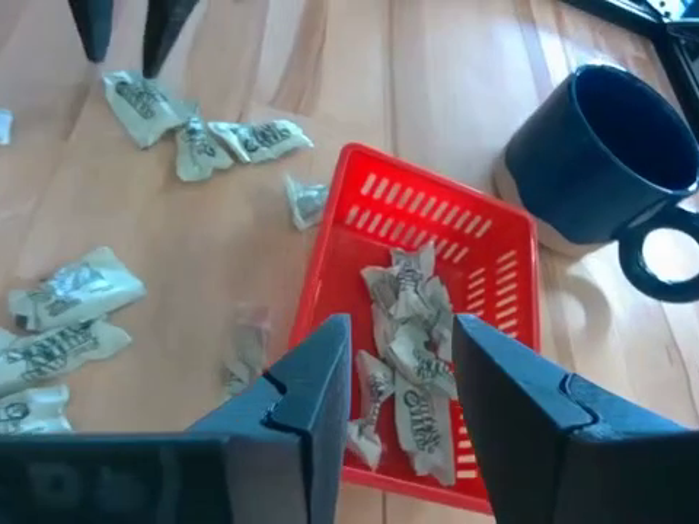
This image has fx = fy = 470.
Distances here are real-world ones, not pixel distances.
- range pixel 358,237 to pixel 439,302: 0.059 meters
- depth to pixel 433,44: 0.396 meters
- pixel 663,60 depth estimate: 0.534 meters
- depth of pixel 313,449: 0.061 meters
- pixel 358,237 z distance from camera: 0.276 meters
